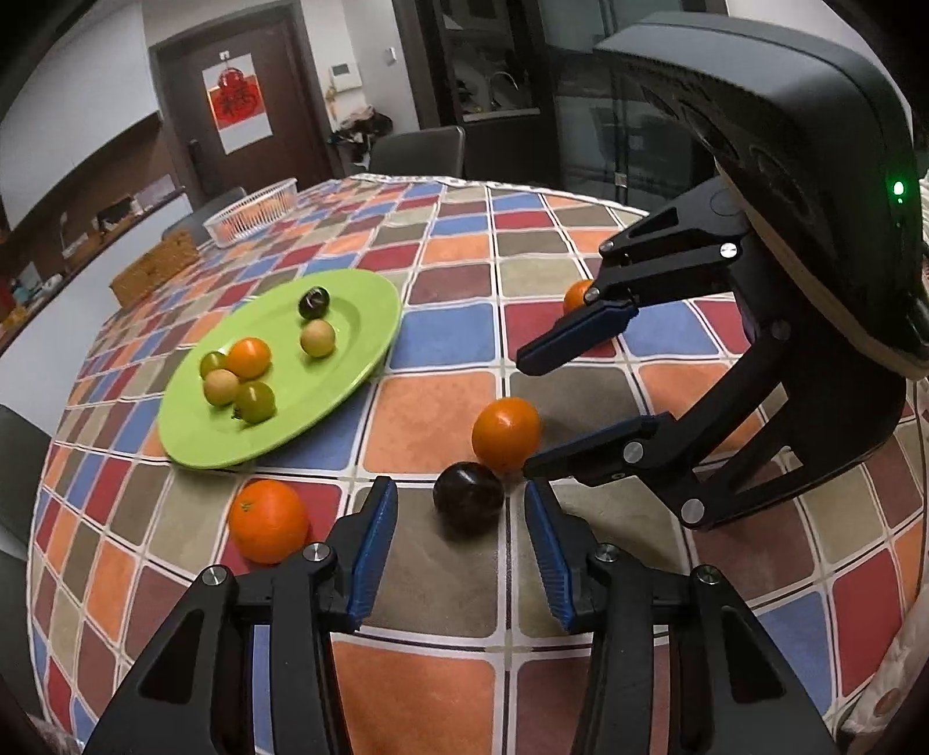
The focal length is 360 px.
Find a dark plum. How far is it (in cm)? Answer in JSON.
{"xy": [468, 497], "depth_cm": 13.6}
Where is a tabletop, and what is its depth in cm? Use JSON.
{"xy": [430, 581], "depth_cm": 13.3}
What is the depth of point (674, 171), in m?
0.90
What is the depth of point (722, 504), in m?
0.07
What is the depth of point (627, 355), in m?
0.20
